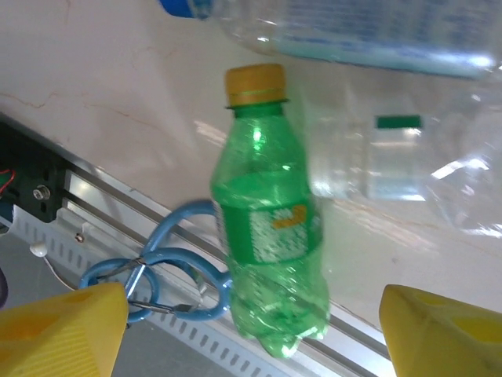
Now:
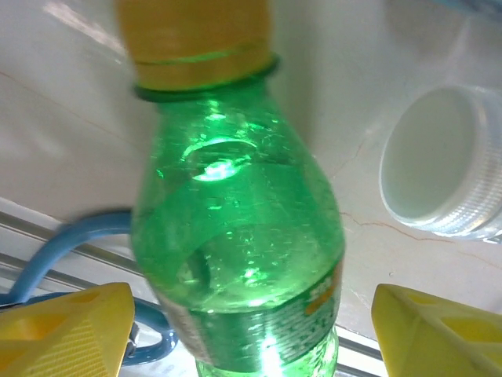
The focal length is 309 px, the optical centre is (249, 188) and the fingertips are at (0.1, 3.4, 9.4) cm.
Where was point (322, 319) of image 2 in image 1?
[286, 241]
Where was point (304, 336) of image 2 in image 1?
[273, 246]
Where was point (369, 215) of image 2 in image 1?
[355, 201]
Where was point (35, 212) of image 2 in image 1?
[158, 205]
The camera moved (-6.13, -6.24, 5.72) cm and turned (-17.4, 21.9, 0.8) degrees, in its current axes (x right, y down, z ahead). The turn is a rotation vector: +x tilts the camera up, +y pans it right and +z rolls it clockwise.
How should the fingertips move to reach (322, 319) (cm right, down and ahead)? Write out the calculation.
Match in image 1: (286, 241)
Lens distortion: small
Without the rotation = (286, 241) rotated by (17.4, -21.9, -0.8) degrees = (165, 146)
Disparity in y = 146 - 319 = -173 px
Pixels from centre = 146 - 188 = -42 px
Depth = (focal length * move down - pixels from centre * move ahead) / disparity = (309 * (-6.24) - (-42) * 5.72) / (-173) = (-1928.16 - (-240.24)) / (-173) = -1687.92 / (-173) = 9.8 cm
Right of the camera = (x - centre x) * depth / focal length = (322 - 249) * 9.8 / 309 = 2.3 cm
Down from the camera = (y - centre y) * depth / focal length = (319 - 188) * 9.8 / 309 = 4.2 cm
Offset = (right, down, depth) - fingertips = (2.3, 4.2, 9.8) - (0.1, 3.4, 9.4) = (2.2, 0.8, 0.4) cm
Between the fingers? maybe
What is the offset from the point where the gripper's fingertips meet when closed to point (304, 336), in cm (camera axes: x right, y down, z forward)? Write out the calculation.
Match in image 1: (273, 246)
Lens distortion: small
Without the rotation = (273, 246) rotated by (17.4, -21.9, -0.8) degrees = (151, 151)
Disparity in y = 151 - 336 = -185 px
Pixels from centre = 151 - 188 = -37 px
Depth = (focal length * move down - pixels from centre * move ahead) / disparity = (309 * (-6.24) - (-37) * 5.72) / (-185) = (-1928.16 - (-211.64)) / (-185) = -1716.52 / (-185) = 9.3 cm
Right of the camera = (x - centre x) * depth / focal length = (304 - 249) * 9.3 / 309 = 1.7 cm
Down from the camera = (y - centre y) * depth / focal length = (336 - 188) * 9.3 / 309 = 4.5 cm
Offset = (right, down, depth) - fingertips = (1.7, 4.5, 9.3) - (0.1, 3.4, 9.4) = (1.6, 1.1, -0.1) cm
Between the fingers? yes
